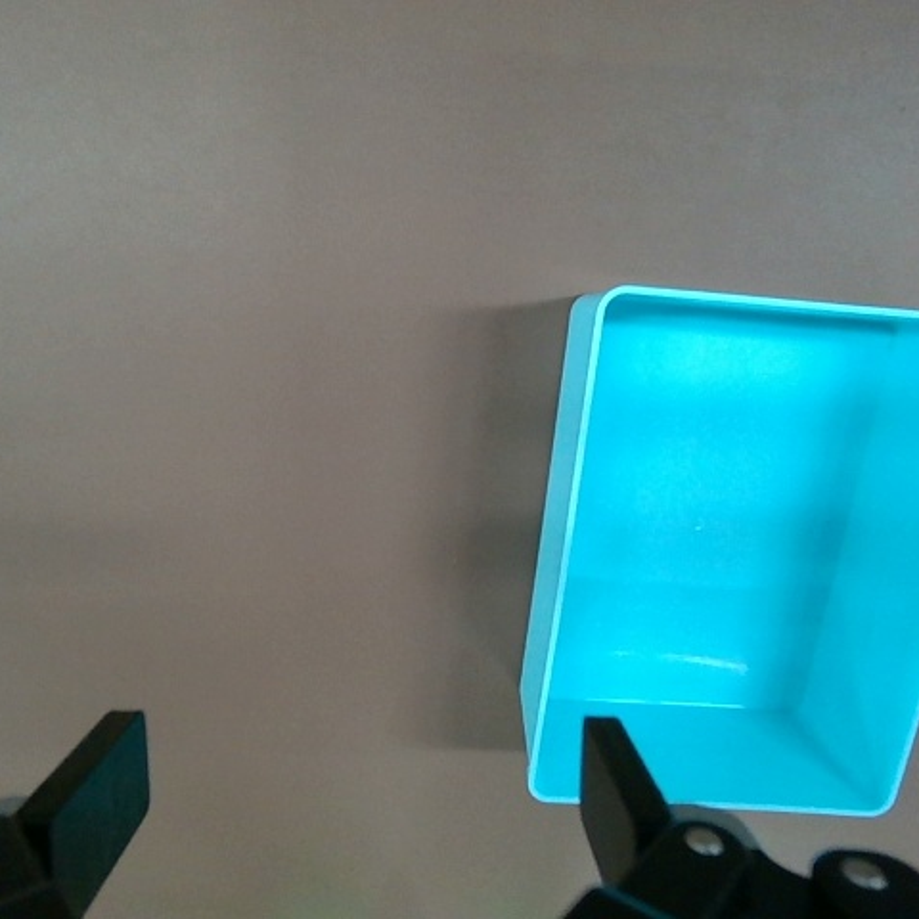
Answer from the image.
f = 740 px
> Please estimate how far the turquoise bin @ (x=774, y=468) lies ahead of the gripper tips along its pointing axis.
approx. 35.5 cm
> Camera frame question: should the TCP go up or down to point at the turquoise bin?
up
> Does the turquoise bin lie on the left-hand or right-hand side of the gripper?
right
